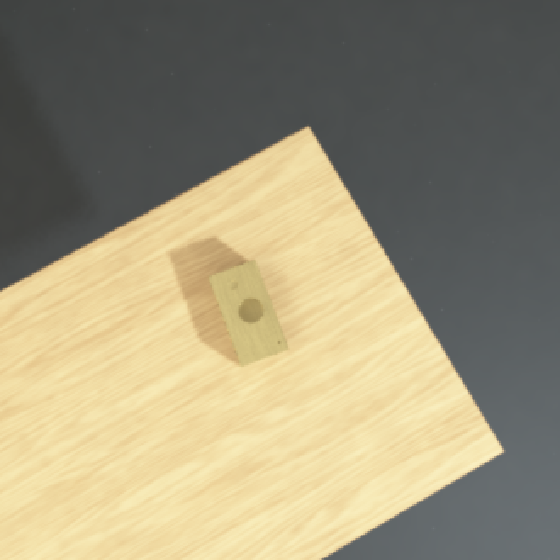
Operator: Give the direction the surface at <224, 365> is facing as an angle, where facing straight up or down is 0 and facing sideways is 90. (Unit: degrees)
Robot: Approximately 0 degrees.
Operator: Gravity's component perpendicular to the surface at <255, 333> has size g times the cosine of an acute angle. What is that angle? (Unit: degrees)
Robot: Approximately 0 degrees.
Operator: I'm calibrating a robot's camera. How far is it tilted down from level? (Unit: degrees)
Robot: Approximately 81 degrees.
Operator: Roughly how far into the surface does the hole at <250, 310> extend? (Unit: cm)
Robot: Approximately 1.9 cm.
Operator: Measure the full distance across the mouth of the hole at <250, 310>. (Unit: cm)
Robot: Approximately 3.5 cm.
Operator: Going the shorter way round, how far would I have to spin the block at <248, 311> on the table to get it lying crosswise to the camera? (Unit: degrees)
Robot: Approximately 69 degrees.
